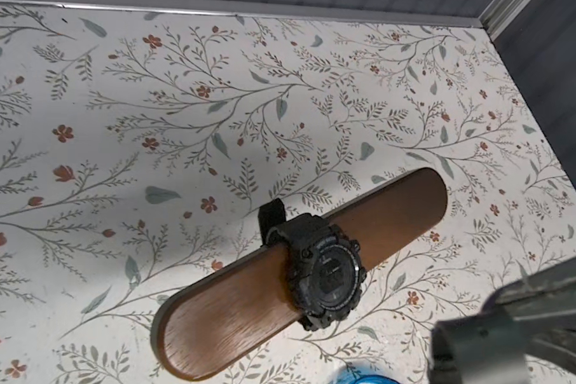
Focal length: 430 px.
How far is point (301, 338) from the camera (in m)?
0.410
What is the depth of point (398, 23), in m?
0.694
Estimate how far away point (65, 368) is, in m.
0.322
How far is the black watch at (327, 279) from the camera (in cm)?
25.6
